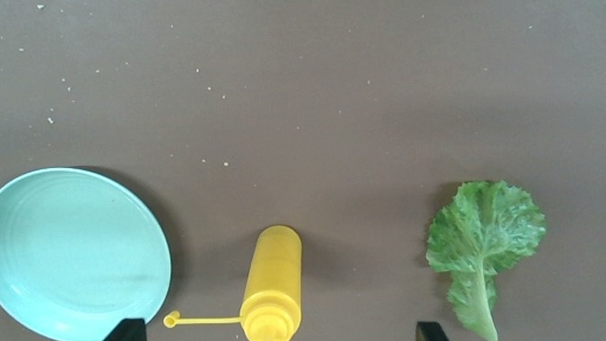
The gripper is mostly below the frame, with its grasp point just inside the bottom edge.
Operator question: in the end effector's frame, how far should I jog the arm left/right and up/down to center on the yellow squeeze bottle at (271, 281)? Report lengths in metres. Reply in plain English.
Aligning the claw with the yellow squeeze bottle at (271, 281) in the gripper frame takes 0.023 m to the left and 0.057 m down.
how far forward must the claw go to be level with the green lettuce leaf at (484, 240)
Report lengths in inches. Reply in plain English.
For the fingertips to be even with the green lettuce leaf at (484, 240), the arm must advance 11.4 in.
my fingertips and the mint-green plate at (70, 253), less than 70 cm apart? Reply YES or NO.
YES.
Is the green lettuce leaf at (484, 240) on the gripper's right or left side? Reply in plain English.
The green lettuce leaf at (484, 240) lies to the gripper's right.
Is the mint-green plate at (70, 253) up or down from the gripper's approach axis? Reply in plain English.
In the end effector's frame, the vertical direction toward the mint-green plate at (70, 253) is down.
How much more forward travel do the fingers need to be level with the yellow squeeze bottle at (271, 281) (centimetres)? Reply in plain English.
Along where the gripper points, the separation between its tips and the yellow squeeze bottle at (271, 281) is 20.0 cm.
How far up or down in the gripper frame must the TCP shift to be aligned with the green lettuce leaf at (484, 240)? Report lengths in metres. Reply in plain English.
In the tool frame, the vertical correction needed to align with the green lettuce leaf at (484, 240) is 0.050 m down.
